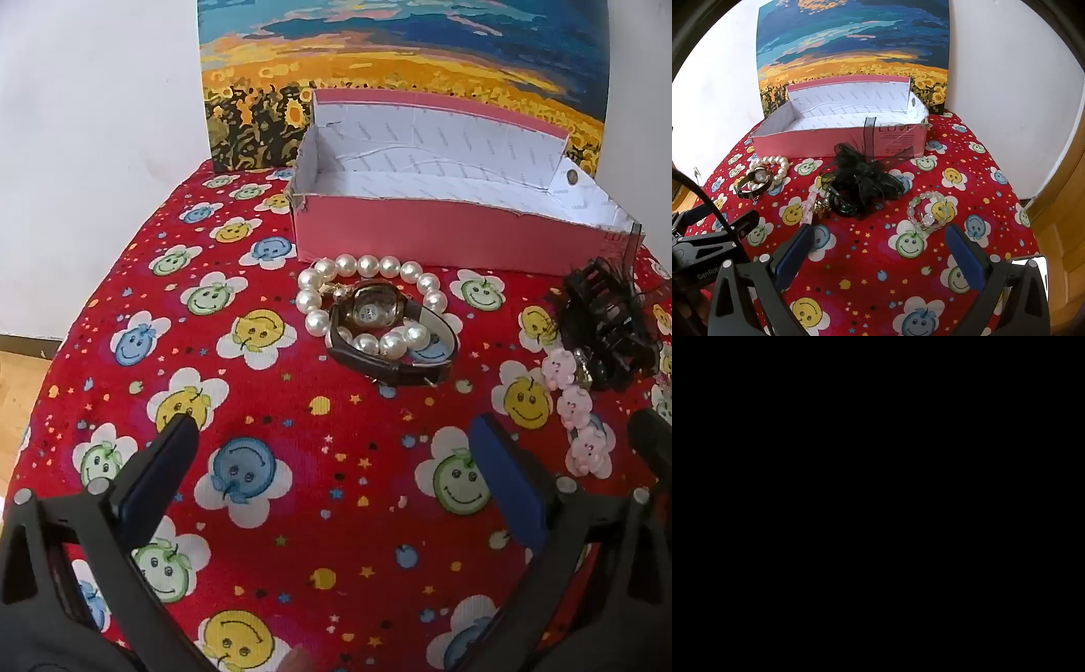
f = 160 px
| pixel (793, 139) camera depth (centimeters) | 19 |
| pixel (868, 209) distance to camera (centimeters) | 16 |
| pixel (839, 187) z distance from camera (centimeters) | 15 |
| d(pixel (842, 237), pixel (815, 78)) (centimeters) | 35 |
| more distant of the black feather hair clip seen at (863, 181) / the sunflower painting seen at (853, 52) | sunflower painting |
